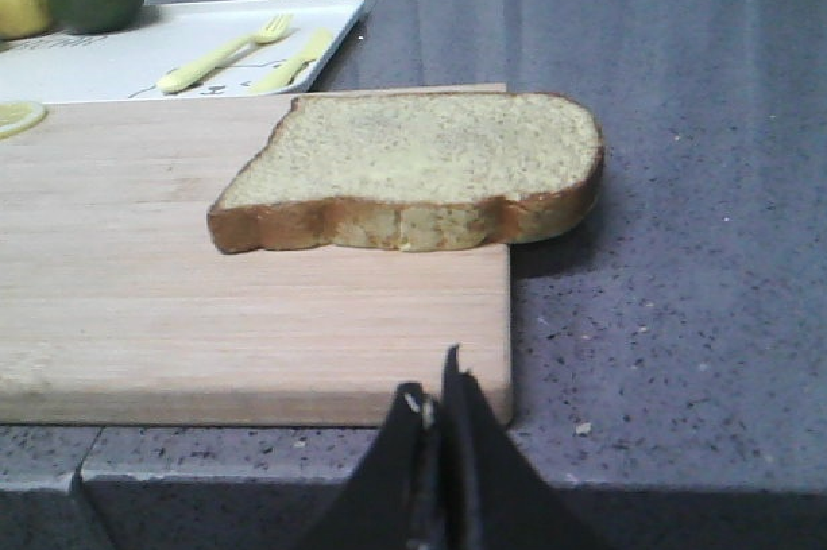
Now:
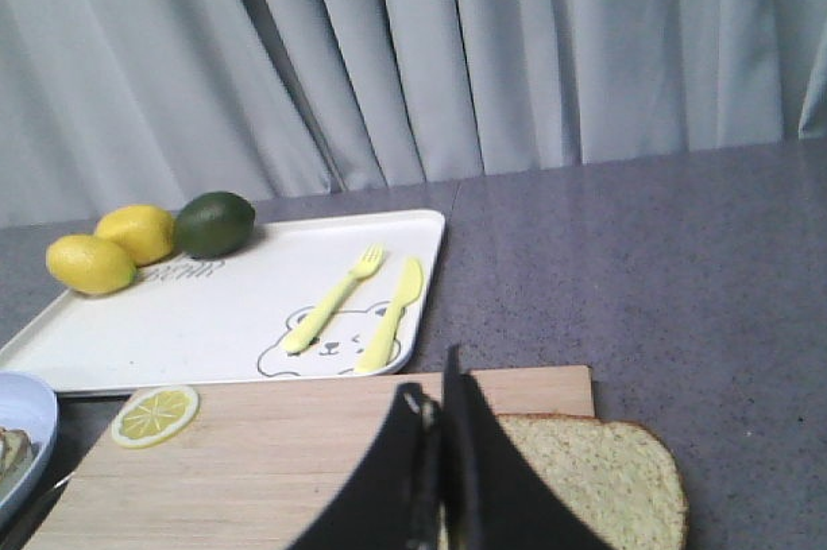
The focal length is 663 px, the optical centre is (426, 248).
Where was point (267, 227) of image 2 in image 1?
[160, 8]
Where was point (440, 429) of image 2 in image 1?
on the gripper
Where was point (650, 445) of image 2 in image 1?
[566, 107]
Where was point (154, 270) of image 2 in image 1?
[24, 42]
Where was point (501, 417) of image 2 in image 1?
[398, 96]
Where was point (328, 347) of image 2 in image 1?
[212, 89]
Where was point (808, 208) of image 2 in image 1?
[754, 0]
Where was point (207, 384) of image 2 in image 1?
[59, 104]
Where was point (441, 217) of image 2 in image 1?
[361, 0]
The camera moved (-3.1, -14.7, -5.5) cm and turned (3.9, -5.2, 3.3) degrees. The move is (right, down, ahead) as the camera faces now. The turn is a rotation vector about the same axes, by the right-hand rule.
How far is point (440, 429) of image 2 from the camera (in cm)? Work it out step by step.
Same point in image 1: it moves with the camera, so can't triangulate
Depth by eye ~ 9.5 cm
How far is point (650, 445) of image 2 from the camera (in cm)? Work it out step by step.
Same point in image 1: (566, 107)
Lens distortion: small
Corrected for the turn = (566, 107) rotated by (-3.9, 5.2, -3.3) degrees = (621, 141)
Disparity in y = 141 - 445 = -304 px
Pixels from centre = 141 - 248 = -107 px
Depth = (focal length * move down - pixels from centre * move ahead) / disparity = (663 * (-14.7) - (-107) * (-5.5)) / (-304) = (-9746.1 - 588.5) / (-304) = -10334.6 / (-304) = 34.0 cm
